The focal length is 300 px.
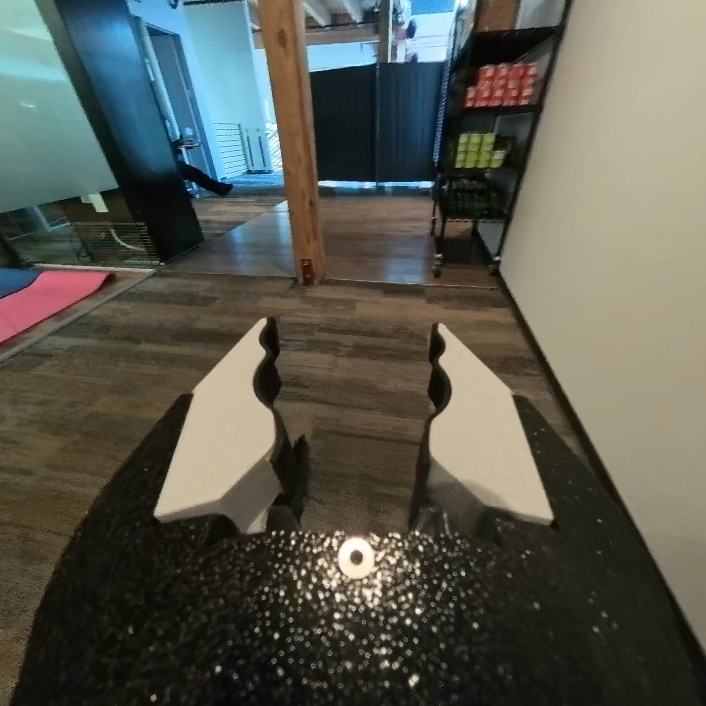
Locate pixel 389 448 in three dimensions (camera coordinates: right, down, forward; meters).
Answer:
(0.139, 0.367, 1.136)

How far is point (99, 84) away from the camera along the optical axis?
2017 mm

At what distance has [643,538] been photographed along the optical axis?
81.5 centimetres

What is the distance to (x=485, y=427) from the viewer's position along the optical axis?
0.079 m

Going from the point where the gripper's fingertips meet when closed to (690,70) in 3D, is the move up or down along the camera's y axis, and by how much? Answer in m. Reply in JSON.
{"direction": "up", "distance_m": 0.753}

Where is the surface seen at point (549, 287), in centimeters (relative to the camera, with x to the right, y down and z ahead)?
(98.2, -32.7, 148.2)

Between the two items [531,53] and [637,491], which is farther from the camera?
[531,53]

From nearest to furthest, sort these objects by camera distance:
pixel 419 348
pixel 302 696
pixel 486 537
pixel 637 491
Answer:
1. pixel 302 696
2. pixel 486 537
3. pixel 637 491
4. pixel 419 348

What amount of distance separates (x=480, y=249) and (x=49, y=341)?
10.946ft

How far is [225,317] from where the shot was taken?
1.946 m

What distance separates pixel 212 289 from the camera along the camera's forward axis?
2.286 meters

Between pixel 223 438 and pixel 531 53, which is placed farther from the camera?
pixel 531 53

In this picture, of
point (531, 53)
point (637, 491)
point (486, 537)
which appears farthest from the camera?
point (531, 53)

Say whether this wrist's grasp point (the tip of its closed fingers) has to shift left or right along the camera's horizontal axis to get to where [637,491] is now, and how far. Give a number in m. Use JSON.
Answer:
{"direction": "right", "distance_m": 0.816}

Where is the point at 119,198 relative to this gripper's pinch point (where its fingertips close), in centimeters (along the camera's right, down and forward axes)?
(-186.4, -121.7, 221.4)

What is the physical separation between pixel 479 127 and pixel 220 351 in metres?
3.364

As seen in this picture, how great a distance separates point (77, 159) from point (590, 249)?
302.4 cm

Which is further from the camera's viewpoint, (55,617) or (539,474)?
(539,474)

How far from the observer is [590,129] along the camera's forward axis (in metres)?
1.246

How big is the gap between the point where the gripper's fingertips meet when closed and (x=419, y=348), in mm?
1526

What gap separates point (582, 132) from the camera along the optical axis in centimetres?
130.9

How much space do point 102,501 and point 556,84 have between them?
2409mm

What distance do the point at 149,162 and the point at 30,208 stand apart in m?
1.345

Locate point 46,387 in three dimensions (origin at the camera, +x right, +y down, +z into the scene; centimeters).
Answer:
(-150.1, 16.7, 145.2)

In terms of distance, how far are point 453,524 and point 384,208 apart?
4835 millimetres

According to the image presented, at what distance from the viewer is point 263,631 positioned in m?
0.042

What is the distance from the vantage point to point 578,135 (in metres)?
1.339
